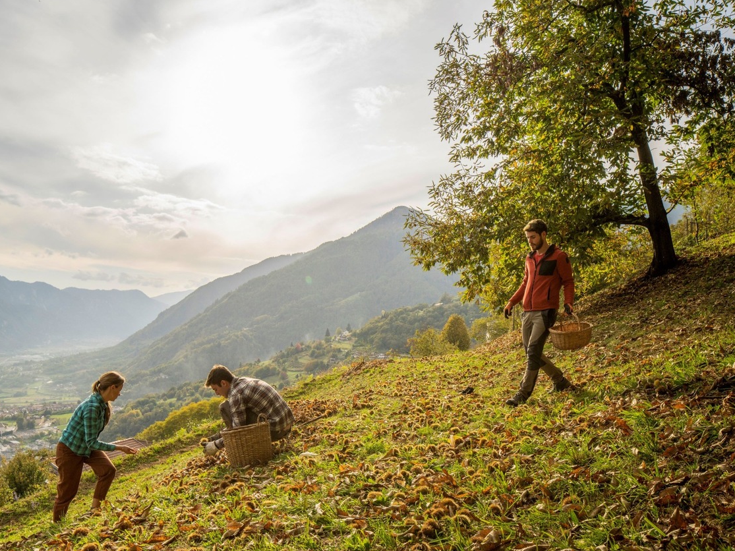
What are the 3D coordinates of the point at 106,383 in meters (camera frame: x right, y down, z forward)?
(-4.27, 1.76, 6.51)

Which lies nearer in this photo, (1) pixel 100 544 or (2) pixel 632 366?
(1) pixel 100 544

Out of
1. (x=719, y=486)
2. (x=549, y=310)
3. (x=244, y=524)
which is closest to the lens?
(x=719, y=486)

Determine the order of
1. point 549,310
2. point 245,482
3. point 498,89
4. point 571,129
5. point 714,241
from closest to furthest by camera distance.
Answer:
point 245,482 < point 549,310 < point 571,129 < point 498,89 < point 714,241

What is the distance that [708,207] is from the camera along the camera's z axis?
27493 millimetres

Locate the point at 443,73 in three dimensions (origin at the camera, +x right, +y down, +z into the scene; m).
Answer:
(2.90, -7.76, 15.83)

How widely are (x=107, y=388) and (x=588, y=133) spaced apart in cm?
1262

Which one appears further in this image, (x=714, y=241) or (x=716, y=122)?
(x=714, y=241)

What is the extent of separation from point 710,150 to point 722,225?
18.3 metres

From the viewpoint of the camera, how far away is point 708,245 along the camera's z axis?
17880 millimetres

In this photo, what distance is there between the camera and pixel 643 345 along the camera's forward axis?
8.53 m

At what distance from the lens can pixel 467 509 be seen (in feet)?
12.2

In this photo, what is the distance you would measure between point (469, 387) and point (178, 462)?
7.88 metres

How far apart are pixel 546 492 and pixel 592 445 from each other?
1.17m

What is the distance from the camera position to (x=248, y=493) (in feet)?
17.5

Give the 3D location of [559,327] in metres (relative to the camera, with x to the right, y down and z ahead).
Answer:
(4.08, 1.11, 8.67)

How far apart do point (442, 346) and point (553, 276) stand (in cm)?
5145

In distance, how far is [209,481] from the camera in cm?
642

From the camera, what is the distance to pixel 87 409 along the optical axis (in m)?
6.38

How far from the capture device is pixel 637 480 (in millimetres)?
3552

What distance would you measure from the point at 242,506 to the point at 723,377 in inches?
238

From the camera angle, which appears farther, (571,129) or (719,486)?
(571,129)

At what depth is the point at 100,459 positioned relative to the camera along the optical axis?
6654 mm
